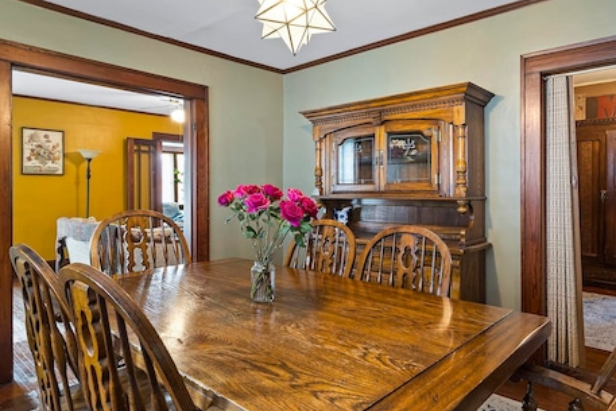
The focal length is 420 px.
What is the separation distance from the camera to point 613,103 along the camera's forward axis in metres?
4.69

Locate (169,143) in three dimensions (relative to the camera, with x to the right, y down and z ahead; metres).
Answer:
(-2.36, -1.08, 7.54)

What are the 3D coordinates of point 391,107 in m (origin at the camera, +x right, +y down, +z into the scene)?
(0.61, -0.72, 3.00)

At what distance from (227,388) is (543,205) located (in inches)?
92.8

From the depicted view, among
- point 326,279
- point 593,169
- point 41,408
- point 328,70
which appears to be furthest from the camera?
point 593,169

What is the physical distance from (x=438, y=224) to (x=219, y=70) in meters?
2.35

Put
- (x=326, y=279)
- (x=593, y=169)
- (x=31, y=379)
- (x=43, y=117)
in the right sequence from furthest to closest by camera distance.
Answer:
(x=43, y=117) → (x=593, y=169) → (x=31, y=379) → (x=326, y=279)

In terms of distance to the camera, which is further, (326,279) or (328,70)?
(328,70)

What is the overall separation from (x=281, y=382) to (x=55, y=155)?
21.1ft

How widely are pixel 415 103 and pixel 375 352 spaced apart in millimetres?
2126

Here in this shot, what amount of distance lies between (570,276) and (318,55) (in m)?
2.74

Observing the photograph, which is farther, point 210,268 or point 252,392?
point 210,268

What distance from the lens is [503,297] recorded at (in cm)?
274

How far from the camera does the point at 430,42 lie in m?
3.08

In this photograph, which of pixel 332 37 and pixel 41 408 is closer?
pixel 41 408

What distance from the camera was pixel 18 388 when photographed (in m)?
2.82

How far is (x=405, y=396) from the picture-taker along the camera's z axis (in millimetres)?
881

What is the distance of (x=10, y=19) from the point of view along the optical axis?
112 inches

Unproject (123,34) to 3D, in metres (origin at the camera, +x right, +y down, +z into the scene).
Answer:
(-1.37, -1.29, 3.29)

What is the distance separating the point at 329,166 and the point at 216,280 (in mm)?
1750

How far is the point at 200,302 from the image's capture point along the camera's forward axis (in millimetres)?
1643

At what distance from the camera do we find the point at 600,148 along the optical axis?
4.58 m

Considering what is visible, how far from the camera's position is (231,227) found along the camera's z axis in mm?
3989
